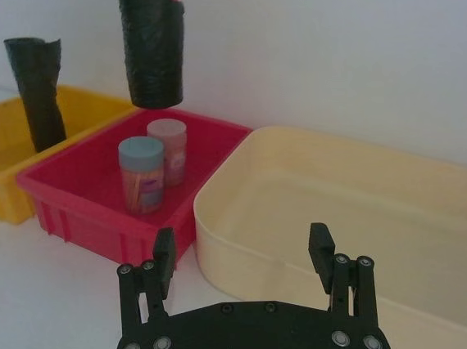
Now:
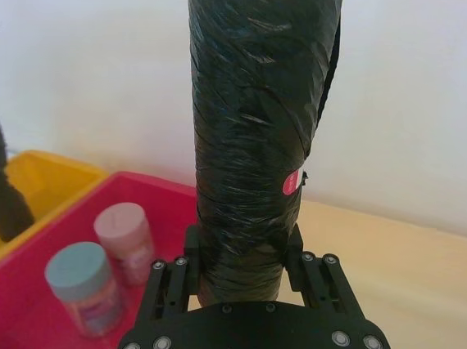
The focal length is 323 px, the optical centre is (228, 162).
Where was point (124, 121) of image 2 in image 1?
hidden
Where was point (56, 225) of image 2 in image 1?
[108, 131]
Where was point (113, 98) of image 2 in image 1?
hidden
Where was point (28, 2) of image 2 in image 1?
out of view
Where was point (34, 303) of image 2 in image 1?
[87, 190]
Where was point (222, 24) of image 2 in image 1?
moved
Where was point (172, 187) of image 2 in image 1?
[194, 120]
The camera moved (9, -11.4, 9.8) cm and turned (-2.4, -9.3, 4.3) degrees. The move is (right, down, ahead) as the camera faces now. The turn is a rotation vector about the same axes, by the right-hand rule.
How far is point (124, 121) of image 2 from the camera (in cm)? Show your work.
Match in image 1: hidden, so can't triangulate
Estimated depth ≈ 45.6 cm
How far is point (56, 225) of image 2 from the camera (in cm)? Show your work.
Match in image 1: (108, 131)
Lens distortion: small
With the camera's turn undone = (108, 131) rotated by (2.4, 9.3, -4.3) degrees = (162, 126)
Shift in x = 162 − 56 = 106 px
Pixels from centre = 162 − 228 = -66 px
Depth = (focal length × move right − pixels from centre × move ahead) ÷ shift = (323 × 9 − (-66) × 9.8) ÷ 106 = (2907 − (-646.8)) ÷ 106 = 3553.8 ÷ 106 = 33.5 cm
